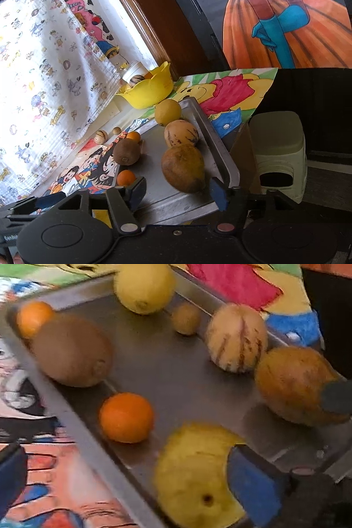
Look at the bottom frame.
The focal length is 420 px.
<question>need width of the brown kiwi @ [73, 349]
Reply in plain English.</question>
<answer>The estimated width of the brown kiwi @ [73, 349] is 0.059 m.</answer>
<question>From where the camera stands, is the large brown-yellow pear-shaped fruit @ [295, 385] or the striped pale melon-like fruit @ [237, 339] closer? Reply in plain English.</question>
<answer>Of the striped pale melon-like fruit @ [237, 339] and the large brown-yellow pear-shaped fruit @ [295, 385], the one nearer the lens is the large brown-yellow pear-shaped fruit.</answer>
